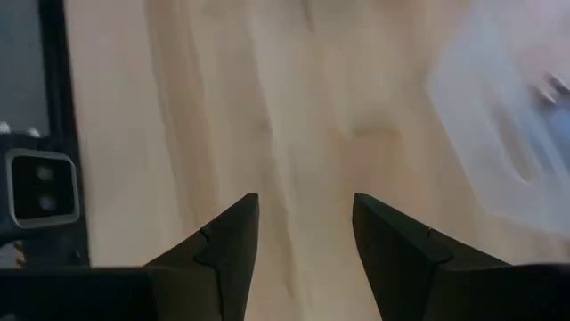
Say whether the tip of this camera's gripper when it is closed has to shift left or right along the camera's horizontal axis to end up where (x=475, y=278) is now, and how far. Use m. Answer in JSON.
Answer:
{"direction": "right", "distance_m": 0.023}

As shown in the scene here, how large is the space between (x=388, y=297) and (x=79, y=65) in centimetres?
26.8

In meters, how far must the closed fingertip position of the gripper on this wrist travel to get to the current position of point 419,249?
0.05

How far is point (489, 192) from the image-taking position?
0.19 metres

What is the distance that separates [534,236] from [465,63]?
12.6 cm

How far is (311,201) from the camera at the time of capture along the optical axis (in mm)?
201

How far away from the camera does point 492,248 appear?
7.42 inches

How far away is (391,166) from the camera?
201 millimetres

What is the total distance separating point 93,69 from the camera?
0.23 m

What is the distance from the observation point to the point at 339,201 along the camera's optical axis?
0.20m

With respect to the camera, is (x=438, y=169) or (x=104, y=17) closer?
(x=438, y=169)

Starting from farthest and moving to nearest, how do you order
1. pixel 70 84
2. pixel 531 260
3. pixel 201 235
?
pixel 70 84 > pixel 531 260 > pixel 201 235

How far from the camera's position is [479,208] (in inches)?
7.59

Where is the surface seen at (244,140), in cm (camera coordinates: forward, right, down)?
(21.1, -2.9, -1.5)

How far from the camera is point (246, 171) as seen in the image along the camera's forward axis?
0.21 m

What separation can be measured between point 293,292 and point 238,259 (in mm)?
136

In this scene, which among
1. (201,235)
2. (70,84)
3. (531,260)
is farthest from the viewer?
(70,84)

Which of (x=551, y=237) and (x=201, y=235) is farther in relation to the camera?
(x=551, y=237)

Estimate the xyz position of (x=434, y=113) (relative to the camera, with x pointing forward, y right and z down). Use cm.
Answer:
(20.4, 10.6, -3.3)

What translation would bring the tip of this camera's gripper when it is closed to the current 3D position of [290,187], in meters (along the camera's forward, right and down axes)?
(0.094, -0.006, 0.001)

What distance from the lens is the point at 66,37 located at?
23.2 centimetres

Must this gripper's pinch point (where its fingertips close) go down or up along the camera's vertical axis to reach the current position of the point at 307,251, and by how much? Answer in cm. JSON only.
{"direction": "down", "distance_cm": 4.3}

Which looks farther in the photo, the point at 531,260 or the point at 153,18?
the point at 153,18

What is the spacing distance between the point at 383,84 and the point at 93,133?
8.66 inches

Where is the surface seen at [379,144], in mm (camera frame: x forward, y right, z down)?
(204, 67, -12)

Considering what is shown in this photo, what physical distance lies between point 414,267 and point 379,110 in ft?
0.52

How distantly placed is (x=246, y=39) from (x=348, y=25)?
79 millimetres
